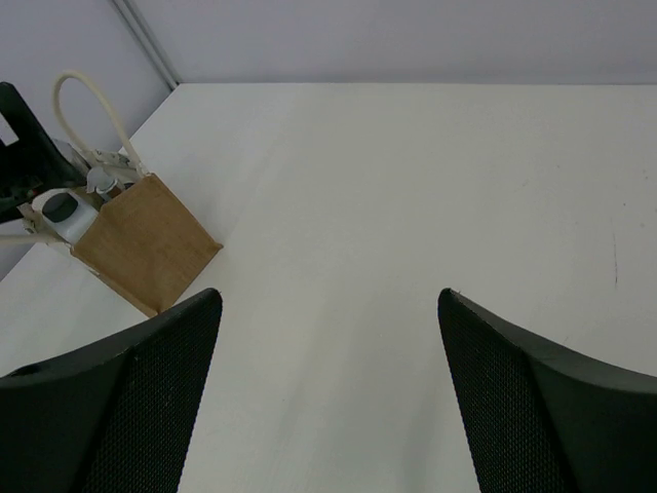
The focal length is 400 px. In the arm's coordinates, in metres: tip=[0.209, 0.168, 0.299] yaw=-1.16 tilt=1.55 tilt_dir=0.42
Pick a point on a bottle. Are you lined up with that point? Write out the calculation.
Bottle: at (67, 213)
Where the gripper would land if it went straight down: (423, 451)
Error right in the image ~ -0.339 m
Error up in the image ~ 0.225 m
Image right, in the arm's axes = (cos(yaw), sin(yaw)) = (cos(-1.16), sin(-1.16)) = (0.399, -0.917)
Image up, in the arm's axes = (-sin(yaw), cos(yaw)) = (0.917, 0.399)
Move = error right * image right + error up * image up = -0.339 * (0.399, -0.917) + 0.225 * (0.917, 0.399) = (0.071, 0.401) m
Goal = tip + move = (0.209, 0.168) + (0.071, 0.401) = (0.280, 0.569) m
Length of the move = sqrt(0.071**2 + 0.401**2) = 0.407 m
Lined up (within 0.02 m)? 0.407 >= 0.02, so no
